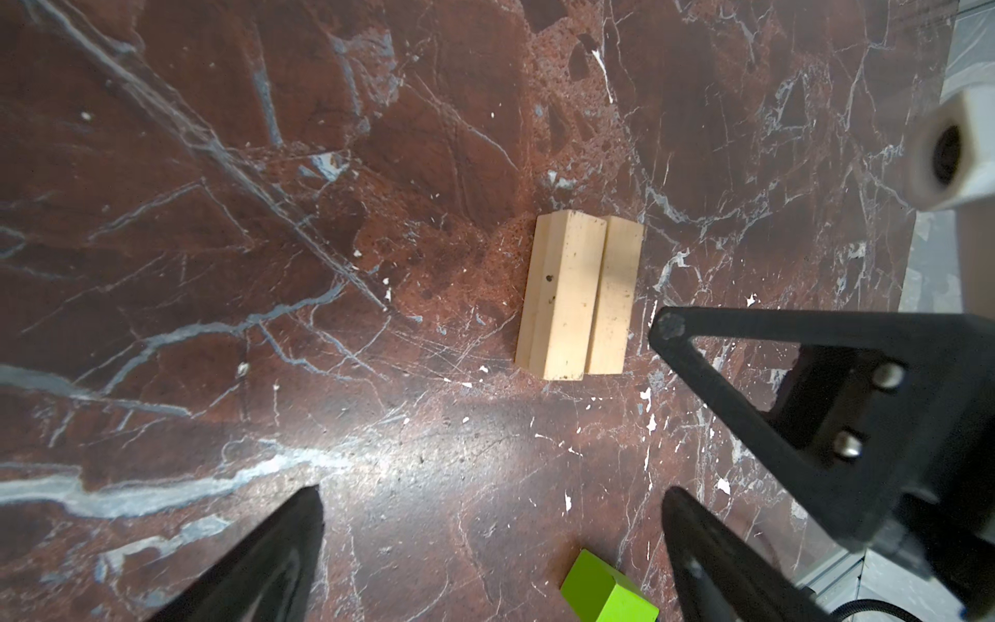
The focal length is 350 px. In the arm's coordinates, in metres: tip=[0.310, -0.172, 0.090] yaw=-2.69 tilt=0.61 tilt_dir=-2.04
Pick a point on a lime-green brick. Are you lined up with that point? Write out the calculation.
Lime-green brick: pixel (602, 597)
Where the gripper would land if lowered vertically: (407, 408)
Error right in the picture ≈ 0.108 m
Error up in the picture ≈ -0.123 m
Picture right, in the arm's axes = (cos(yaw), sin(yaw)) = (cos(-2.69), sin(-2.69)) = (-0.900, -0.436)
Picture up, in the arm's axes = (-sin(yaw), cos(yaw)) = (0.436, -0.900)
Move = error right × picture right + error up × picture up = 0.108 × (-0.900, -0.436) + (-0.123) × (0.436, -0.900) = (-0.151, 0.064) m
Goal = tip + move = (0.310, -0.172) + (-0.151, 0.064) = (0.159, -0.108) m
Distance to move = √((-0.151)² + 0.064²) = 0.164 m
Lined up (within 0.02 m)? 0.164 ≥ 0.02, so no
